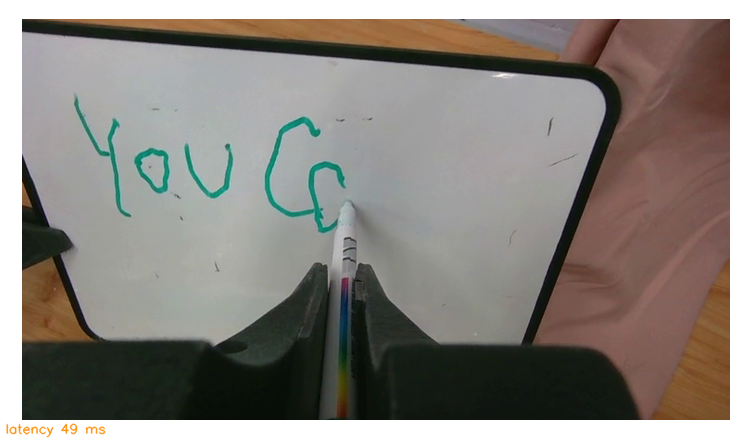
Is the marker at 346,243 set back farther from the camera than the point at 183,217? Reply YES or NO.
NO
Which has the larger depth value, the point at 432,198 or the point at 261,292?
The point at 261,292 sits farther back.
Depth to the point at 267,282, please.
It's roughly 9.0 inches from the lens.
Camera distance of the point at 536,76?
It's 6.8 inches away.
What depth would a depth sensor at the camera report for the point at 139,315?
About 9.9 inches.
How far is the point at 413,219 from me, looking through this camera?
Roughly 7.8 inches from the viewpoint.
